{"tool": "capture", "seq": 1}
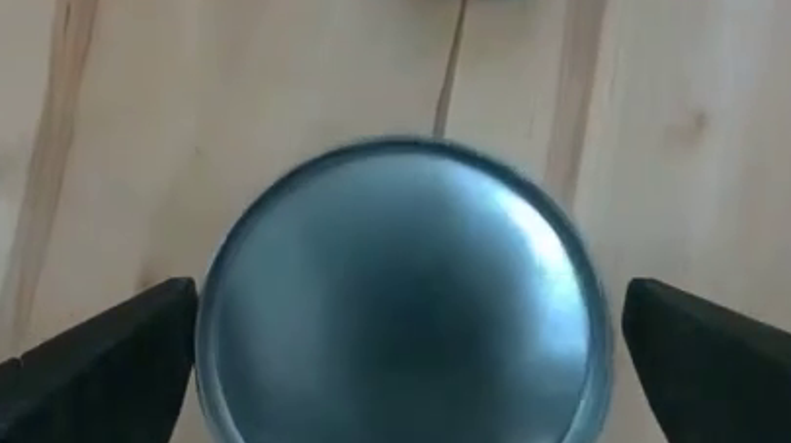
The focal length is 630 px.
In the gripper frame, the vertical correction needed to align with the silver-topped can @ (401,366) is 0.7 cm down.
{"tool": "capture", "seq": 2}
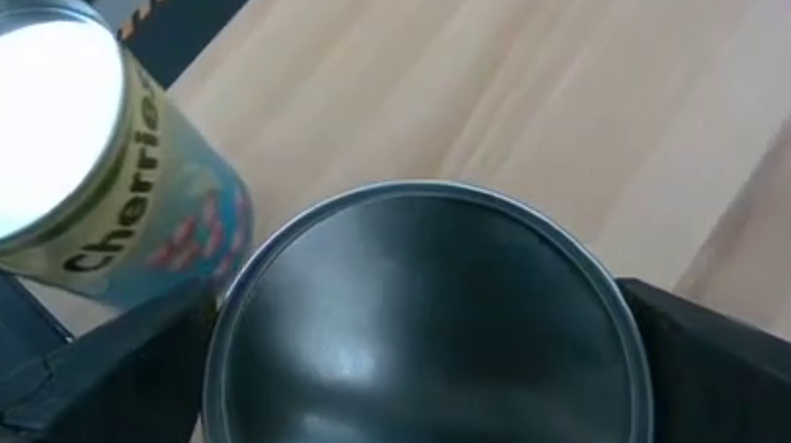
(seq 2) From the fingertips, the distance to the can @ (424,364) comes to 1.4 cm.
